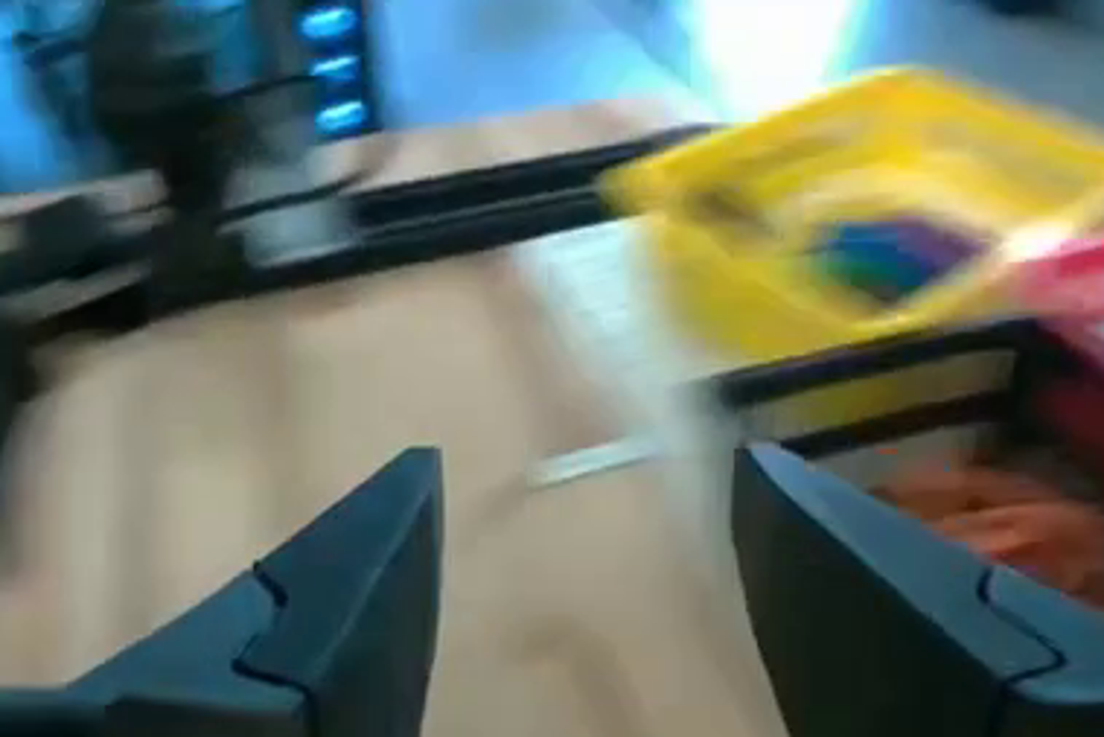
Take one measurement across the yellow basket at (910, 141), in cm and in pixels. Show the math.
Physical size ≈ 16.7 cm
Edge pixels: (665, 292), (1096, 129)
Apparent size = √((1096 - 665)² + (292 - 129)²) = 461 px
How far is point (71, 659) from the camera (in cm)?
39.8
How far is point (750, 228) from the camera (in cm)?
35.2
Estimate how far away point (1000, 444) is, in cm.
27.2
